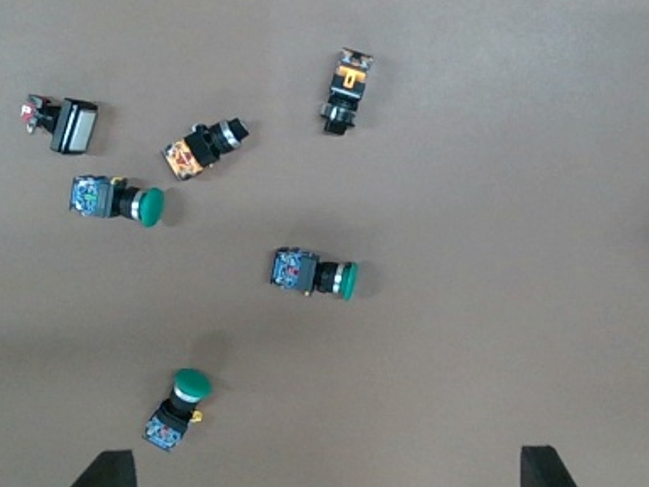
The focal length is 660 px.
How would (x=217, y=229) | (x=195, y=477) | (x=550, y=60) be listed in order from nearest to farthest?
(x=550, y=60)
(x=217, y=229)
(x=195, y=477)

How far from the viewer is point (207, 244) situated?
2.136 feet

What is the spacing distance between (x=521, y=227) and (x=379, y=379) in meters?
0.208

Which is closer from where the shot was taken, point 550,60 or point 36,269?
point 550,60

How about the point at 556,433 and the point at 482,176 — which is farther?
the point at 556,433

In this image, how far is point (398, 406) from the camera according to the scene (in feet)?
2.195

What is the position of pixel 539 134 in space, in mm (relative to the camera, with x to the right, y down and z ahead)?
(205, -104, 604)

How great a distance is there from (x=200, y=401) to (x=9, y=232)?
0.828 feet

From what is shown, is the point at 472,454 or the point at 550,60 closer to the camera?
the point at 550,60

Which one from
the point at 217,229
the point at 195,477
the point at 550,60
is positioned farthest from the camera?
the point at 195,477

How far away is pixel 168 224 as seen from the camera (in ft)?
2.133

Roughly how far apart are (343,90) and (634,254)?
32.4 centimetres

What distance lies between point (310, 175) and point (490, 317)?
0.744 ft

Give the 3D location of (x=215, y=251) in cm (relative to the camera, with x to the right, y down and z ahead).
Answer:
(-10.6, 0.7, 65.2)

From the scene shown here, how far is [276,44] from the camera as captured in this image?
0.609m

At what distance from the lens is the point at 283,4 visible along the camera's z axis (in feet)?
1.973

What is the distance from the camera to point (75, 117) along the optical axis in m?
0.606

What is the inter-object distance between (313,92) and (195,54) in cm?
11.6

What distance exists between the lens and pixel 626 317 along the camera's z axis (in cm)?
63.1

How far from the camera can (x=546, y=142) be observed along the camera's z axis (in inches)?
23.84

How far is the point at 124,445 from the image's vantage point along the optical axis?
0.701 metres

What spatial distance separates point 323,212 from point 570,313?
264 mm

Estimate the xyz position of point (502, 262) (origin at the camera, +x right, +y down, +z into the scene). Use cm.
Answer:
(17.5, 1.9, 63.1)
